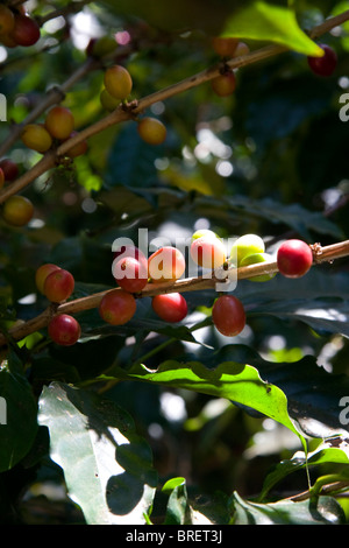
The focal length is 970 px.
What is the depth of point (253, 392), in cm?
38.7
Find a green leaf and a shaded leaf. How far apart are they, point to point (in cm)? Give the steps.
Green leaf: pixel (221, 386), depth ~ 39.2 cm
Shaded leaf: pixel (99, 455), depth ~ 36.6 cm
Offset in the image plane ~ 5.3 cm
Depth offset = 39.2 - 36.6 = 2.6 cm
Straight-line distance = sqrt(offset in the image plane**2 + depth offset**2) = sqrt(5.3**2 + 2.6**2) = 5.9 cm
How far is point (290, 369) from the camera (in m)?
0.445
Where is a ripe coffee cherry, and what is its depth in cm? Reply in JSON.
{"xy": [228, 315], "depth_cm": 37.3}
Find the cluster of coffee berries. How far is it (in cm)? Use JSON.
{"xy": [170, 272], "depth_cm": 37.2}
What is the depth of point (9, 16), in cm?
42.1
